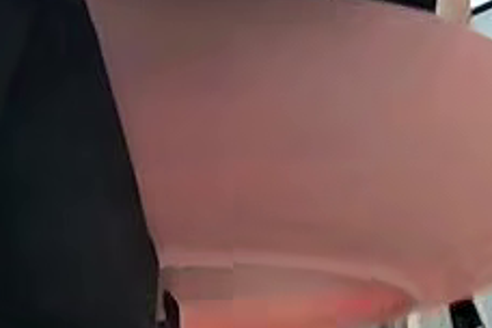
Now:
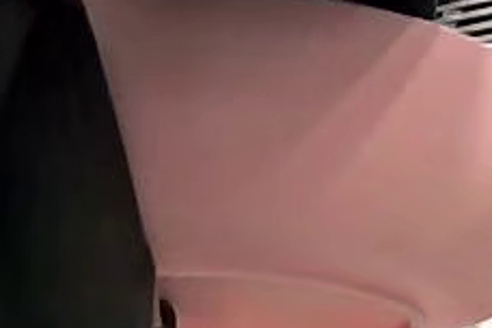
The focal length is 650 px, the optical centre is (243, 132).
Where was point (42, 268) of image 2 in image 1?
on the gripper
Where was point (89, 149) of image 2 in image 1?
on the gripper
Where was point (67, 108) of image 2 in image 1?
on the gripper
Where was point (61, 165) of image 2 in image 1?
on the gripper
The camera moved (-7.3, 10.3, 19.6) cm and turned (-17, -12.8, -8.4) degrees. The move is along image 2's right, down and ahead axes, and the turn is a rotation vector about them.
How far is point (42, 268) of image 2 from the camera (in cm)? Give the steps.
Same point in image 1: it moves with the camera, so can't triangulate
Estimated depth ≈ 6.0 cm
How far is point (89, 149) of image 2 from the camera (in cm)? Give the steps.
Same point in image 1: it moves with the camera, so can't triangulate
Estimated depth ≈ 6.8 cm
